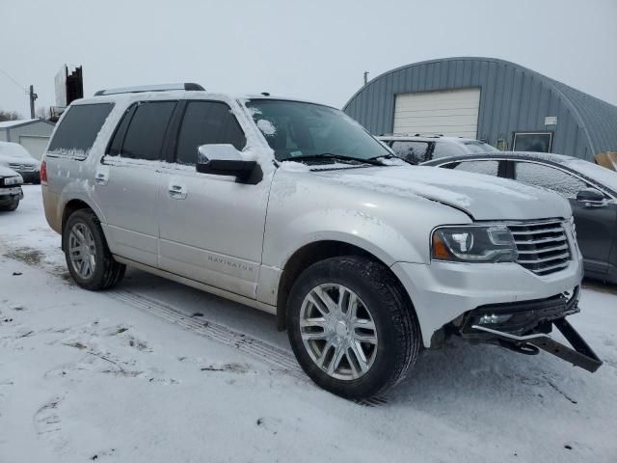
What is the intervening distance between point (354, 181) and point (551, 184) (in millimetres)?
3901

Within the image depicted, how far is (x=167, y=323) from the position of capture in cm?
383

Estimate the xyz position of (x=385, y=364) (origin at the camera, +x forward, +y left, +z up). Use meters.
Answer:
(2.54, -0.40, -0.70)

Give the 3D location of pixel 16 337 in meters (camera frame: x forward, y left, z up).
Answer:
(3.45, 2.09, -0.76)

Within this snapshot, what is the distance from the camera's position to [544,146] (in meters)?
14.6

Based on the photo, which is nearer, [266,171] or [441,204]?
[441,204]

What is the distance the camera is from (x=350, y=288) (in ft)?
8.70

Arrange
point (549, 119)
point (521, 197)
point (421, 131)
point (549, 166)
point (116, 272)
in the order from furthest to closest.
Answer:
point (421, 131) → point (549, 119) → point (549, 166) → point (116, 272) → point (521, 197)

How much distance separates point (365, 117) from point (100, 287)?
15.8 m

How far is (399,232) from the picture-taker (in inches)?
98.1

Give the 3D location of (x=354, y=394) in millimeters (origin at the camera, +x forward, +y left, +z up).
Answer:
(2703, -258, -919)

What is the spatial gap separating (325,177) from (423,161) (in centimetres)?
539

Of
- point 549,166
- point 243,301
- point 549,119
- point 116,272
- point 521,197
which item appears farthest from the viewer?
point 549,119

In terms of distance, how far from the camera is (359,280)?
2.59 metres

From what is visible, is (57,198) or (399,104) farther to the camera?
(399,104)

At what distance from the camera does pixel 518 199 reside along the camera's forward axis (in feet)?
8.93

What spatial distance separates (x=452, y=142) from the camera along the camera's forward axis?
8.06 metres

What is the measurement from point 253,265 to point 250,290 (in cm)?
19

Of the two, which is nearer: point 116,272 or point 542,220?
point 542,220

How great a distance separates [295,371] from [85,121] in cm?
334

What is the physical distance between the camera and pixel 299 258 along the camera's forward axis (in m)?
2.99

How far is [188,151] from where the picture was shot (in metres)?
3.67

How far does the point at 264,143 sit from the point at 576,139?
43.9ft
